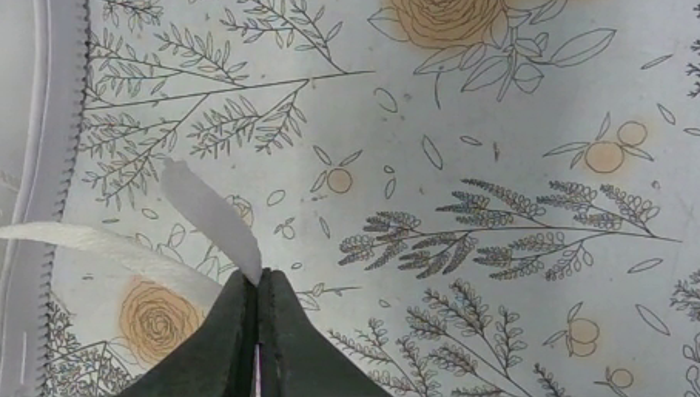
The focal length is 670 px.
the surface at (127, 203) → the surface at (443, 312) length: 13 cm
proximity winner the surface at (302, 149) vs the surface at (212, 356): the surface at (212, 356)
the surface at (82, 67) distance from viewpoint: 26 cm
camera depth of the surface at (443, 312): 25 cm
